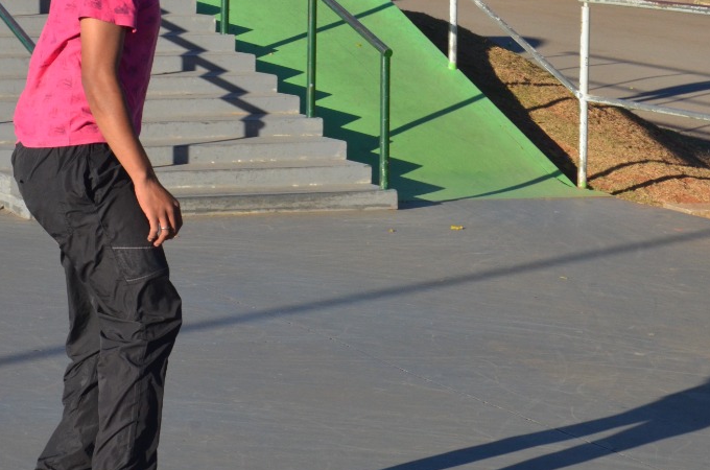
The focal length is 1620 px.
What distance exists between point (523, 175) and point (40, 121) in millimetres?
6273

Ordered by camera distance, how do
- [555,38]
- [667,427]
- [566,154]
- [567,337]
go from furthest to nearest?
[555,38] → [566,154] → [567,337] → [667,427]

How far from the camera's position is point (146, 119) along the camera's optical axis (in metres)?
9.19

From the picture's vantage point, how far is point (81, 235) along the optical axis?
391cm

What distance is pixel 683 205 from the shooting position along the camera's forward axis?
9.52 metres

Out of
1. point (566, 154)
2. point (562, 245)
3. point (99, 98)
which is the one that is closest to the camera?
point (99, 98)

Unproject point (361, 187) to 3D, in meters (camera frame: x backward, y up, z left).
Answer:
(-8.86, 0.26, -0.04)

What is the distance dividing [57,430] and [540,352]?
2542 mm

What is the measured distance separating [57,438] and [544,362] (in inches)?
95.7

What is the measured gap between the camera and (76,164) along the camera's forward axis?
153 inches

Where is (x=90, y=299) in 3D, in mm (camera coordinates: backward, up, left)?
(-4003, -159, 657)

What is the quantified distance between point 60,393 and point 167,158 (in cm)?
339

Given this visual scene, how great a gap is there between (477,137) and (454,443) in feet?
17.8

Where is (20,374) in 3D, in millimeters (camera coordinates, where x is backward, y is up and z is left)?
(-5664, -489, 1174)

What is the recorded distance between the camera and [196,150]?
8830 millimetres

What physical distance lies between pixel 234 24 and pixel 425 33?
2.11 meters

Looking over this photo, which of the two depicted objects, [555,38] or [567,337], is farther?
[555,38]

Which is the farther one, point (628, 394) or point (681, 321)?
point (681, 321)

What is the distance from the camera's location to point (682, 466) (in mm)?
4995

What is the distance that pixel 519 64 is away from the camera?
40.8 ft

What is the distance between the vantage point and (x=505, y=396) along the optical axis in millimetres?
5668

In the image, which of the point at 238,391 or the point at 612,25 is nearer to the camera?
the point at 238,391

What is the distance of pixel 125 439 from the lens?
392cm
